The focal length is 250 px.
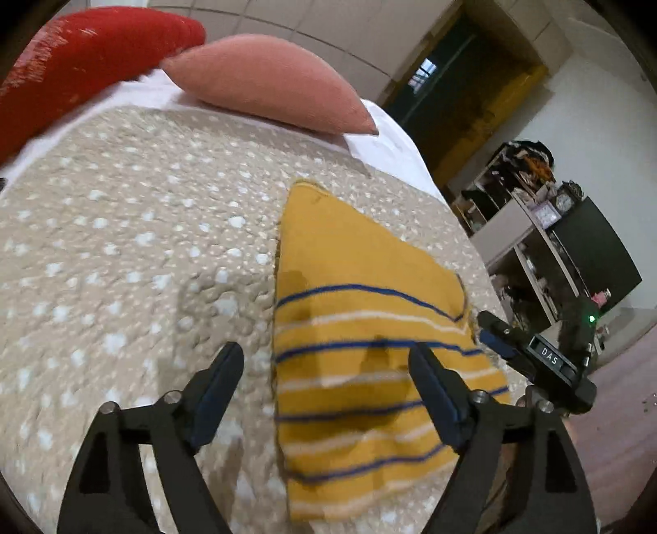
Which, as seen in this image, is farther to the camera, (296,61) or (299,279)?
(296,61)

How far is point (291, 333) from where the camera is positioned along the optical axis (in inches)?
6.18

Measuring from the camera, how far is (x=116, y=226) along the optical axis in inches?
6.70

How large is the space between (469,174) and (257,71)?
2357mm

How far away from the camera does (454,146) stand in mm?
2131

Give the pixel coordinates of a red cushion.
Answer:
[86, 54]

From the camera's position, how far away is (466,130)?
1.99 meters

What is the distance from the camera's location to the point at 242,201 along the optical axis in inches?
10.35

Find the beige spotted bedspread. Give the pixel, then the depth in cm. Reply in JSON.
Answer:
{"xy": [136, 255], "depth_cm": 16.8}

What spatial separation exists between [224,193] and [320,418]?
0.24 metres

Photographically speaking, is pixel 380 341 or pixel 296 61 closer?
pixel 380 341

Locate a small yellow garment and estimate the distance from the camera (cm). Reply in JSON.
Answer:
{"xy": [361, 329], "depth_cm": 15.6}

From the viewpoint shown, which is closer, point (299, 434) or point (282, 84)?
point (299, 434)

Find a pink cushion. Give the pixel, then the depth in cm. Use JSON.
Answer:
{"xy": [271, 82], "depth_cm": 32.7}

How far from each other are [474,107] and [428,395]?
2978mm

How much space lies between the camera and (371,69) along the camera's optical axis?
4.658 ft

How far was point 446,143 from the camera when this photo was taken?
87.54 inches

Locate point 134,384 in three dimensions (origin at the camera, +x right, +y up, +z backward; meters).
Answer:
(-0.125, -0.070, -0.119)

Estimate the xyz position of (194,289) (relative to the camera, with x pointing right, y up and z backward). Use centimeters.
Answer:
(-10.3, -1.0, -18.1)

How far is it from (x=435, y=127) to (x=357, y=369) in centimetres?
311.1

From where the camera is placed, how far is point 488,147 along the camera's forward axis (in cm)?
179.8
